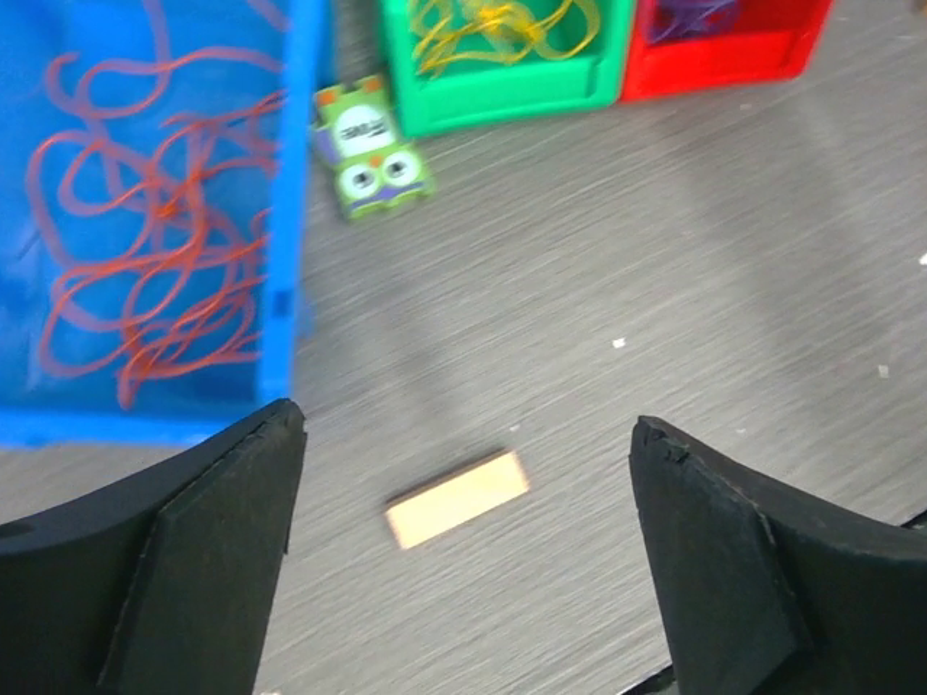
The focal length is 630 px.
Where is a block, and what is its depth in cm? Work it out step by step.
Pixel: (477, 488)
Edge pixels: (391, 529), (521, 468)
Span in the image = sqrt((521 - 391)^2 + (529 - 468)^2) = 144 px
Real span ≈ 7.7 cm
Depth = focal length * real span / span in the image = 630 * 7.7 / 144 = 33.7 cm
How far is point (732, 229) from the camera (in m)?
0.390
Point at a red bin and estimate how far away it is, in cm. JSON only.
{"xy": [758, 51], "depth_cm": 35.3}
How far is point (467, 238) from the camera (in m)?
0.358
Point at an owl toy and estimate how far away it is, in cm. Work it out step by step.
Pixel: (383, 177)
Edge pixels: (339, 86), (394, 206)
Span in the image = sqrt((394 - 339)^2 + (206 - 86)^2) = 132 px
Real span ≈ 6.9 cm
Depth = focal length * real span / span in the image = 630 * 6.9 / 132 = 32.9 cm
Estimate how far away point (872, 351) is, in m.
0.407
